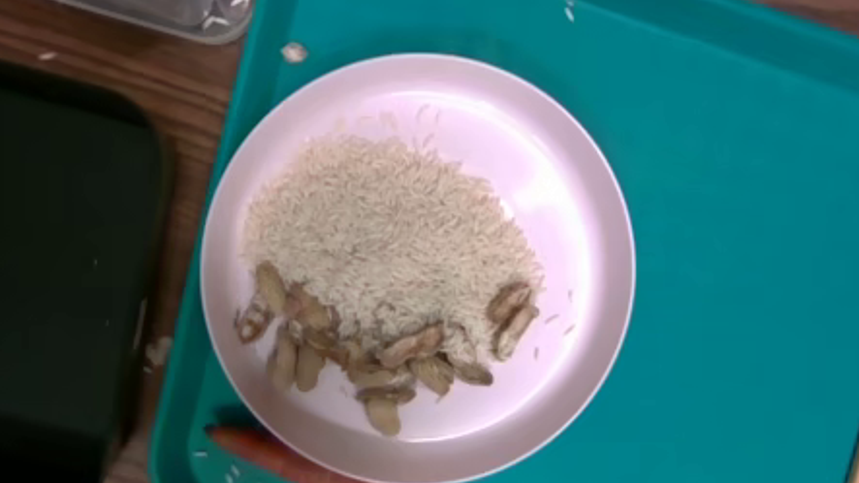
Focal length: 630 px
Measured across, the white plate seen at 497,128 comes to 18.8 cm.
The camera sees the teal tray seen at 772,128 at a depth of 27.9 cm.
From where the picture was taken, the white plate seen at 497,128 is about 27.3 cm away.
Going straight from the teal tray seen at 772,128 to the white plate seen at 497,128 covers 12.4 cm.
